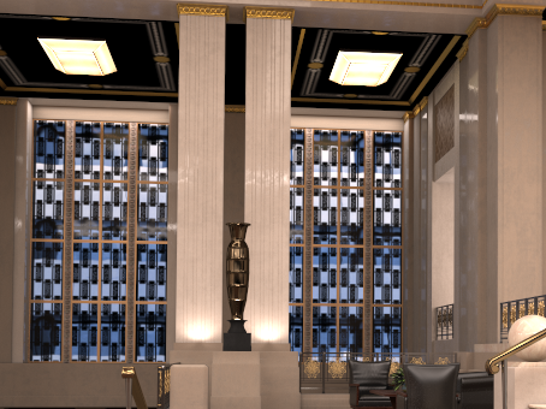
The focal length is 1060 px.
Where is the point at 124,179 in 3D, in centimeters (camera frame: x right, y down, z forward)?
(-327, -52, 2409)

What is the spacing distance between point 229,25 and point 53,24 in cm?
310

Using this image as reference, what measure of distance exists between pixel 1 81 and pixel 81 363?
6054mm

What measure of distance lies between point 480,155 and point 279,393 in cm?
498

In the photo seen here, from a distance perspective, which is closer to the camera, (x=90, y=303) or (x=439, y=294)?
(x=439, y=294)

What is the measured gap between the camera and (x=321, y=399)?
1617 cm

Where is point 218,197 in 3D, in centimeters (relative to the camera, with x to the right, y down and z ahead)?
(-84, -9, 1668)

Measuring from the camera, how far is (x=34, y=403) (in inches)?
879

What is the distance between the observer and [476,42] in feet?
56.8

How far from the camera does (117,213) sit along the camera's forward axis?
2397 centimetres

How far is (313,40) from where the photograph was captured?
63.3 feet

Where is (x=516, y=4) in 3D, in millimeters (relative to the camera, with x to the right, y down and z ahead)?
(3772, -3089, 16514)

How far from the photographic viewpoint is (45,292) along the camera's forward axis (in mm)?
23655

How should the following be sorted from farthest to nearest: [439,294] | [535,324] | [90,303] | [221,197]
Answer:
[90,303] > [439,294] > [221,197] > [535,324]

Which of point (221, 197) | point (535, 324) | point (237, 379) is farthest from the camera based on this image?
point (221, 197)

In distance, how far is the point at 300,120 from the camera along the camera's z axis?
80.0ft

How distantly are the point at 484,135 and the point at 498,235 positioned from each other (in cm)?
183

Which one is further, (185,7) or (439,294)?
(439,294)

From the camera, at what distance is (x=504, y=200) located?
16.1 meters

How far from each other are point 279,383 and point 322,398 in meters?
0.74

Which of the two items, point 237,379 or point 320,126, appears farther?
point 320,126

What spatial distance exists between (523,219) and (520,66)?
2.38m

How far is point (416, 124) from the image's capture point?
2349 cm
